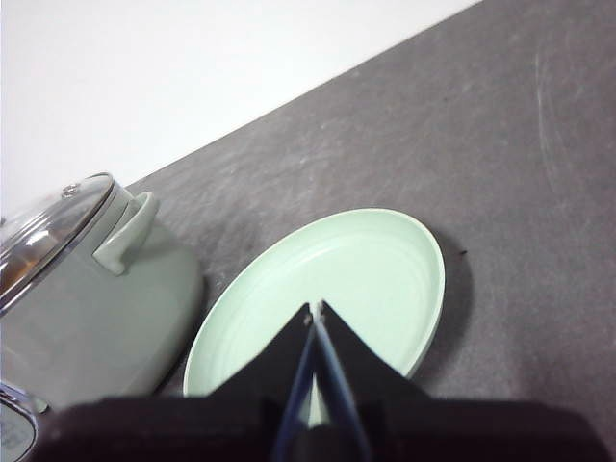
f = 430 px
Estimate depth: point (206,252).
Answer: Close to 51.5 centimeters.
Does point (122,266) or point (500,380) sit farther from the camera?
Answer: Point (122,266) is deeper.
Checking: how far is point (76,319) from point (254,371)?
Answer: I get 26.1 centimeters.
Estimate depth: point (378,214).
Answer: Somewhere near 33.5 centimeters.
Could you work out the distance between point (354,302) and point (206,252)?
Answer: That's roughly 26.0 centimeters.
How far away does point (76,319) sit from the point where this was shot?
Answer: About 29.9 centimeters.
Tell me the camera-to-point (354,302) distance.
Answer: About 30.9 centimeters.
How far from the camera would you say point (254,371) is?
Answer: It's roughly 8.8 centimeters from the lens.
